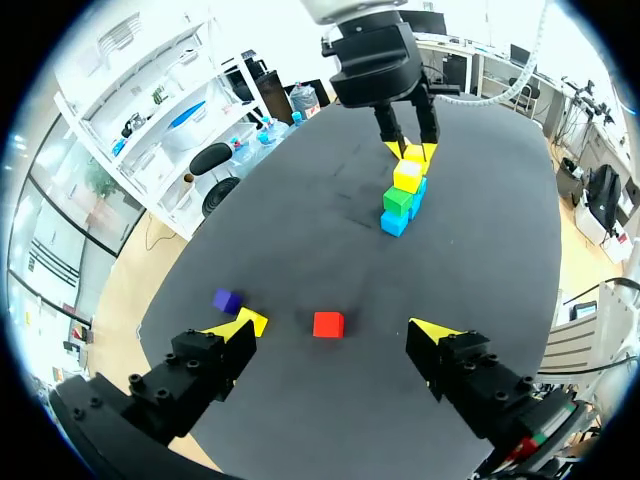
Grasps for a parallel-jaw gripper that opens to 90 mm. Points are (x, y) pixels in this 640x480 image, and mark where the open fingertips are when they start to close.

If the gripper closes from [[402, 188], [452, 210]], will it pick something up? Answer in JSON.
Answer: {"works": false, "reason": "finger_hits_object"}

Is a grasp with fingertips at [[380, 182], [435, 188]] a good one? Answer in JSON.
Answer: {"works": true}

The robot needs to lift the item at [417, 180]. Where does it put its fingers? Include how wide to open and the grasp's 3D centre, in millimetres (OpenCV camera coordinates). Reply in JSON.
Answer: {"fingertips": [[390, 177], [426, 192]], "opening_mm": 56, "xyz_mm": [107, -82, 266]}

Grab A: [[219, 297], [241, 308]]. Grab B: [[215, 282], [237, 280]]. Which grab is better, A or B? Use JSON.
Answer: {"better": "A", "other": "misses"}

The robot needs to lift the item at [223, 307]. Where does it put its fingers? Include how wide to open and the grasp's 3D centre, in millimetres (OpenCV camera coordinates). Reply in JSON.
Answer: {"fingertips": [[217, 309], [241, 311]], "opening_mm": 52, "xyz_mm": [-160, 104, 294]}

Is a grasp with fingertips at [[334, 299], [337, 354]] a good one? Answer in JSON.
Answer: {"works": true}

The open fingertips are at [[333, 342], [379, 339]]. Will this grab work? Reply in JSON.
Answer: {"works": false, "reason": "finger_hits_object"}

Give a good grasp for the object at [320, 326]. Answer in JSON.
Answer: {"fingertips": [[311, 326], [352, 326]]}

